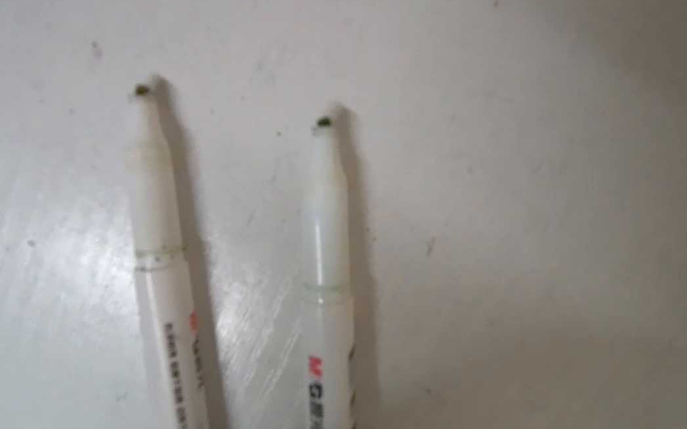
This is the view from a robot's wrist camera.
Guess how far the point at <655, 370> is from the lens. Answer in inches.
3.6 inches

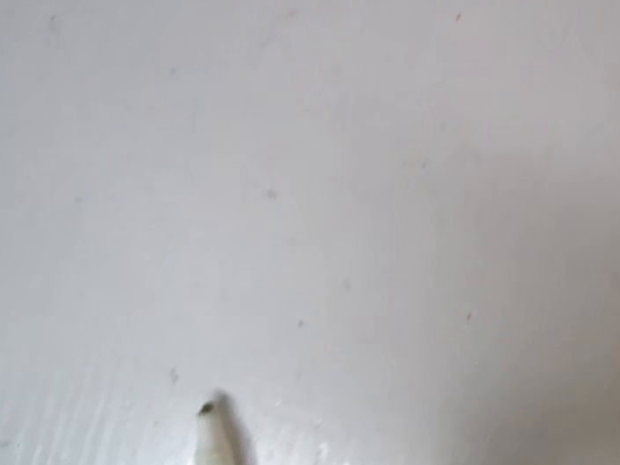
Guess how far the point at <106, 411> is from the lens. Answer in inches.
6.3 inches

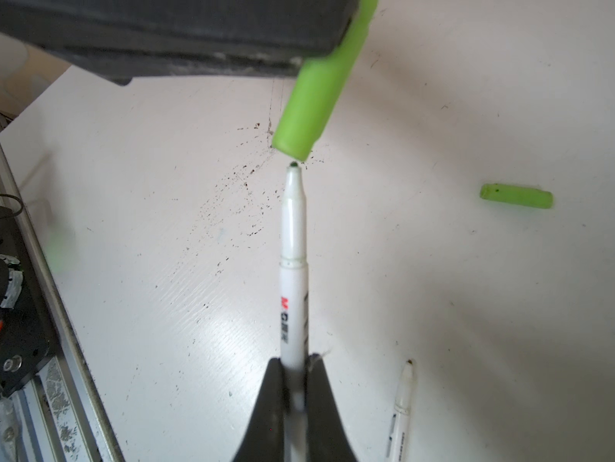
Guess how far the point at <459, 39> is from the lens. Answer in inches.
10.0 inches

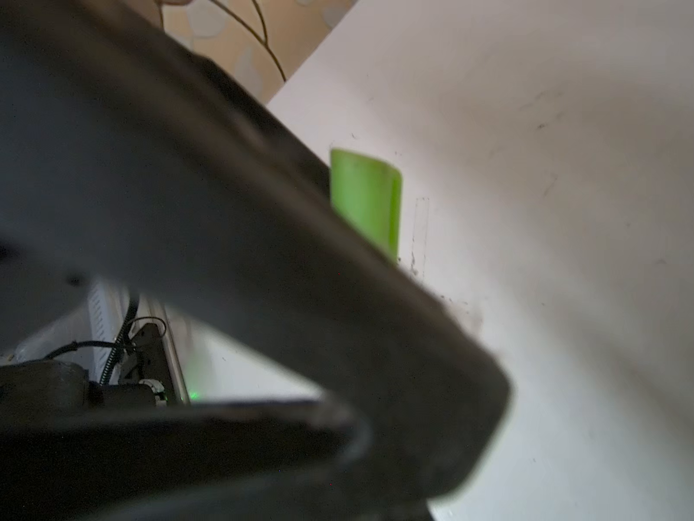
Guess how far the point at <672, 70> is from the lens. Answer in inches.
8.4 inches

